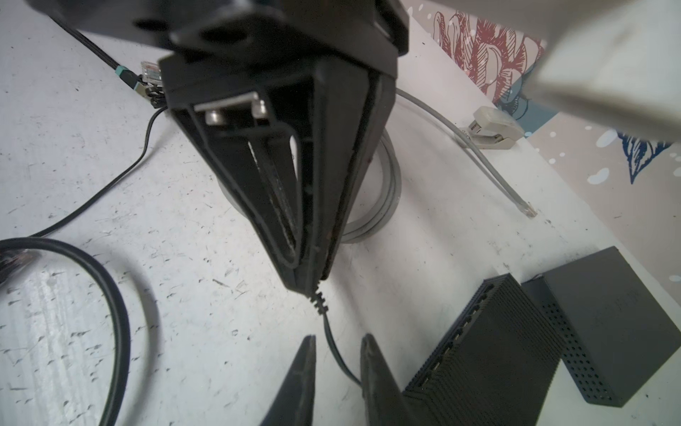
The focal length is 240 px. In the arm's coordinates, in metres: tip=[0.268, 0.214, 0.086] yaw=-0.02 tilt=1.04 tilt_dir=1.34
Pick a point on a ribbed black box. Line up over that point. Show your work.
Ribbed black box: pixel (483, 379)
Spot straight below the gripper: (297, 353)
Offset right in the image ≈ 0.123 m
Offset up in the image ≈ -0.016 m
Image right, in the arm's axes = (cos(yaw), sin(yaw)) = (cos(-0.02), sin(-0.02)) = (1.000, -0.020)
Image up, in the arm's axes = (-sin(yaw), cos(yaw)) = (0.020, 1.000)
Move = offset right * image right + offset up * image up = 0.123 * (1.000, -0.020) + (-0.016) * (0.020, 1.000) = (0.123, -0.018) m
New position = tip + move = (0.268, 0.214) + (0.123, -0.018) = (0.391, 0.196) m
Distance to move = sqrt(0.123^2 + (-0.018)^2) = 0.124 m
Lined up before the move (within 0.02 m)? 0.124 >= 0.02, so no
